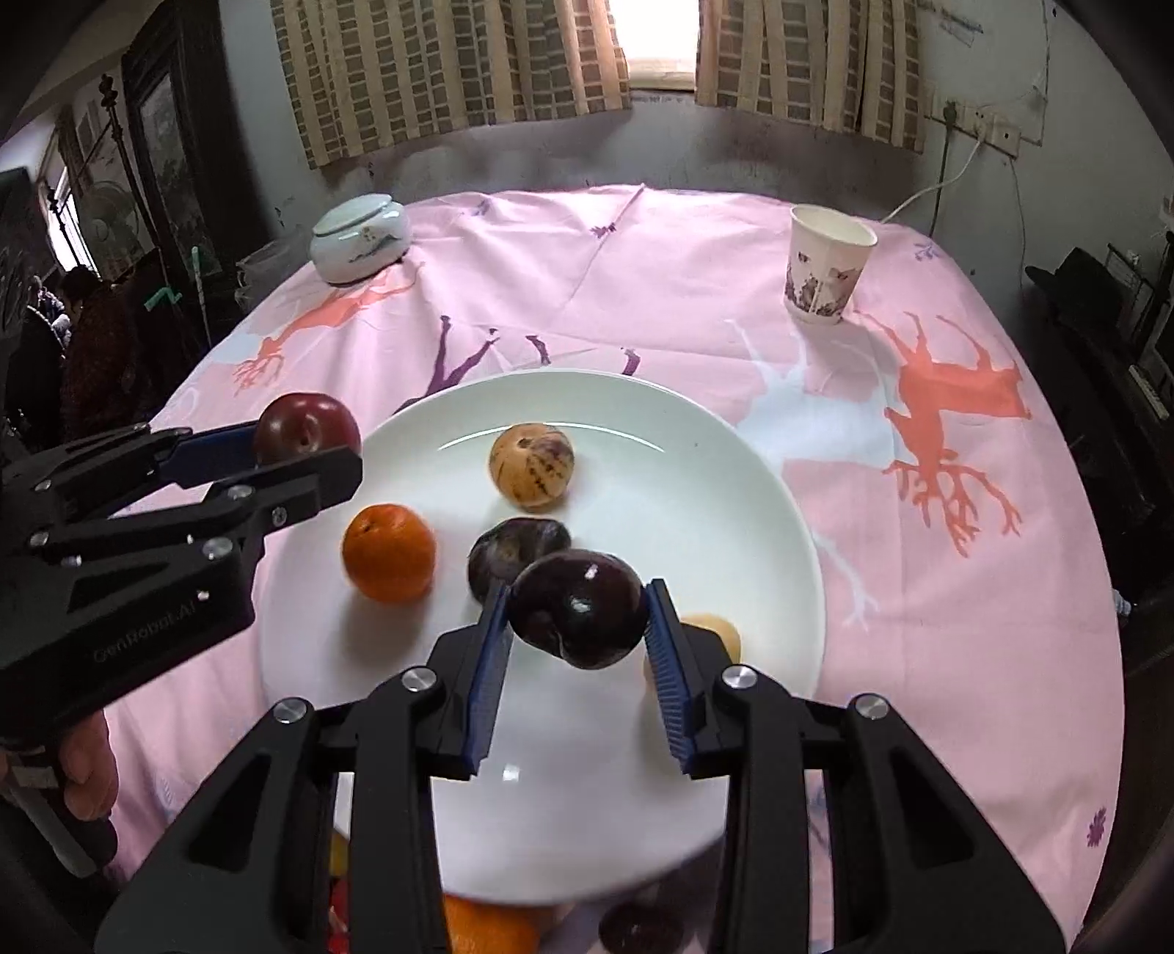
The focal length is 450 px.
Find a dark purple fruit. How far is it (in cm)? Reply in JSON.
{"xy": [577, 604], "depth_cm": 10.1}
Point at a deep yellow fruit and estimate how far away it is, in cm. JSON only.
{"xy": [532, 459], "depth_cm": 20.9}
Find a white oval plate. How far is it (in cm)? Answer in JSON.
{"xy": [580, 803], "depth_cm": 14.4}
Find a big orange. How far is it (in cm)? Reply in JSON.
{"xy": [389, 548], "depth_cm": 18.3}
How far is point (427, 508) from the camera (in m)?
0.24
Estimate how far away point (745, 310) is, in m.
0.33
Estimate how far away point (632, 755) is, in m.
0.15
